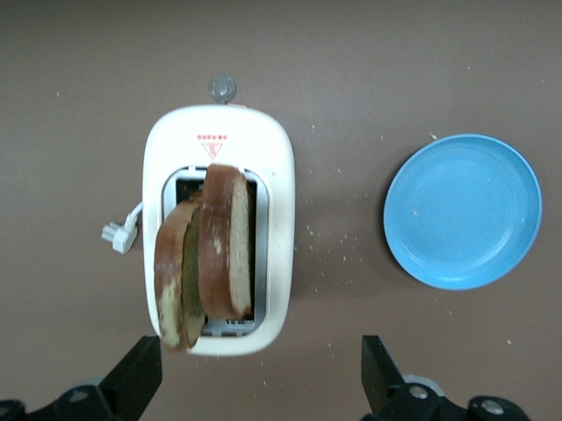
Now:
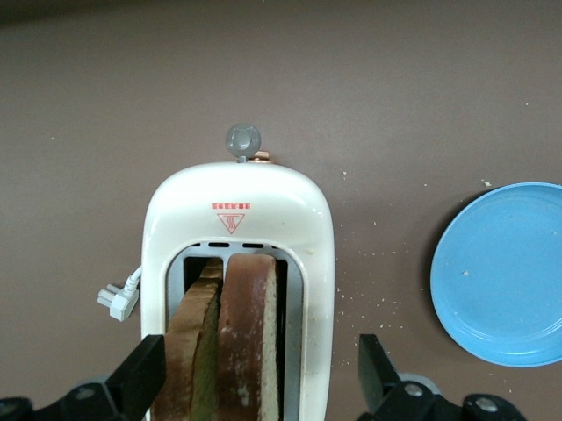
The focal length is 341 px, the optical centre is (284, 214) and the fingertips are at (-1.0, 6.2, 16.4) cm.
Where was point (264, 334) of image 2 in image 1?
[233, 212]
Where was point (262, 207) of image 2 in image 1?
[237, 138]
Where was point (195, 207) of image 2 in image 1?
[184, 138]
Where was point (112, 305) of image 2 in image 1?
[115, 238]
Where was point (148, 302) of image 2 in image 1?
[148, 213]
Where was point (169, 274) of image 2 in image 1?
[165, 192]
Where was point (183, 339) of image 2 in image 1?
[176, 225]
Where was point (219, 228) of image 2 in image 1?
[203, 155]
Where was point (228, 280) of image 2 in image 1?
[208, 178]
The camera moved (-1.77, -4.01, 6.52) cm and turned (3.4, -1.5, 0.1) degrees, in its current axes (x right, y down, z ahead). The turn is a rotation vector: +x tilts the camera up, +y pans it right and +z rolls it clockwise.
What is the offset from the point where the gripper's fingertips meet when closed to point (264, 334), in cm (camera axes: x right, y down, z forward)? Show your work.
In image 1: (233, 212)
Lens distortion: small
Corrected for the turn = (233, 212) rotated by (-3.4, 1.5, -0.1) degrees = (242, 232)
Shift in y = 232 - 334 = -102 px
Pixels from centre = 232 - 214 = 18 px
Depth = (focal length * move down - pixels from centre * move ahead) / shift = (341 * (-4.01) - 18 * 6.52) / (-102) = (-1367.41 - 117.36) / (-102) = -1484.77 / (-102) = 14.6 cm
Right of the camera = (x - centre x) * depth / focal length = (264 - 284) * 14.6 / 341 = -0.9 cm
Down from the camera = (y - centre y) * depth / focal length = (334 - 214) * 14.6 / 341 = 5.1 cm
From the fingertips = (right, down, depth) - fingertips = (-0.9, 5.1, 14.6) - (-1.0, 6.2, 16.4) = (0.1, -1.1, -1.8) cm
Is that point where the fingertips would close? maybe
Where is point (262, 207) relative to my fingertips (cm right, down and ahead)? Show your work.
In image 1: (237, 138)
Lens distortion: small
Corrected for the turn = (237, 138) rotated by (-3.4, 1.5, -0.1) degrees = (246, 159)
Shift in y = 159 - 207 = -48 px
Pixels from centre = 159 - 214 = -55 px
Depth = (focal length * move down - pixels from centre * move ahead) / shift = (341 * (-4.01) - (-55) * 6.52) / (-48) = (-1367.41 - (-358.6)) / (-48) = -1008.81 / (-48) = 21.0 cm
Right of the camera = (x - centre x) * depth / focal length = (262 - 284) * 21.0 / 341 = -1.4 cm
Down from the camera = (y - centre y) * depth / focal length = (207 - 214) * 21.0 / 341 = -0.4 cm
From the fingertips = (right, down, depth) - fingertips = (-1.4, -0.4, 21.0) - (-1.0, 6.2, 16.4) = (-0.4, -6.6, 4.6) cm
Is that point where the fingertips would close? no
